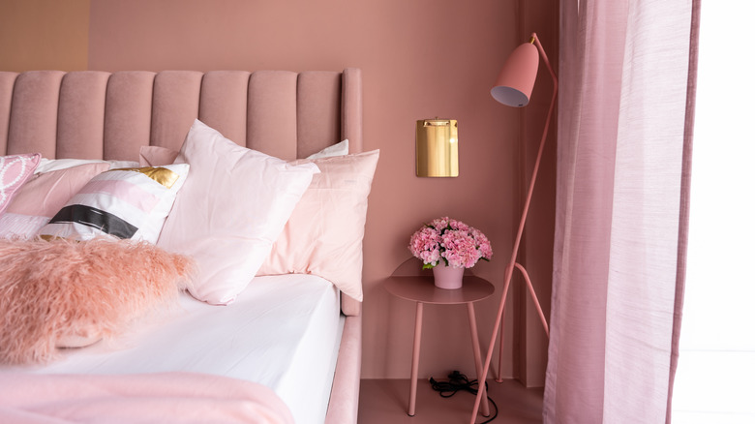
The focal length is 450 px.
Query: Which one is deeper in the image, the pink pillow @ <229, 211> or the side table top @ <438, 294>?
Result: the side table top
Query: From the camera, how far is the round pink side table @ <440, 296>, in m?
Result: 1.60 m
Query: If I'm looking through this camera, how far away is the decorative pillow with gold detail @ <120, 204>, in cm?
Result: 121 cm
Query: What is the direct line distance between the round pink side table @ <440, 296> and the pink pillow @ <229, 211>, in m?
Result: 0.78 m
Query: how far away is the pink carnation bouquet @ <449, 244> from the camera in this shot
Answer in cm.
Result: 163 cm
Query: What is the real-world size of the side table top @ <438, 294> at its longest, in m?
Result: 0.40 m
